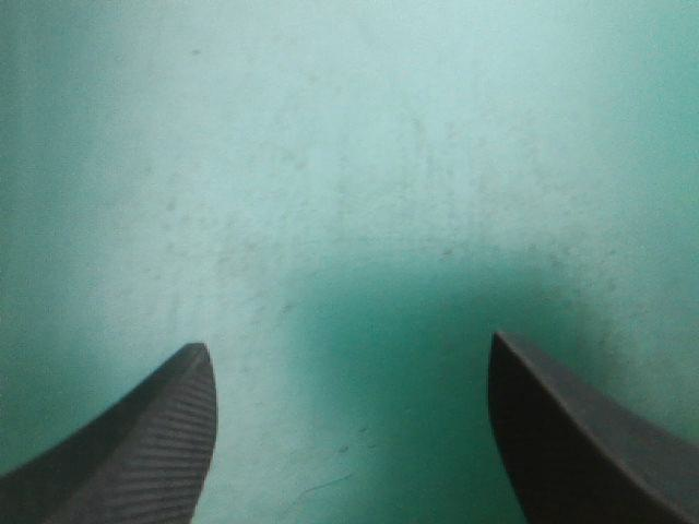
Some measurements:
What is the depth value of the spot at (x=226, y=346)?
10 in.
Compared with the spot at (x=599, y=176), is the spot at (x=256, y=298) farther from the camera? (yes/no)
No.
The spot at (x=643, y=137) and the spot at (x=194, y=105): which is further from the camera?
The spot at (x=643, y=137).
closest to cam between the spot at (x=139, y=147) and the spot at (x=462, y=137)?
The spot at (x=139, y=147).
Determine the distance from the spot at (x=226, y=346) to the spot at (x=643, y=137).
14 in.
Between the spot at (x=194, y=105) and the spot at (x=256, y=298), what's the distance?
4 in.
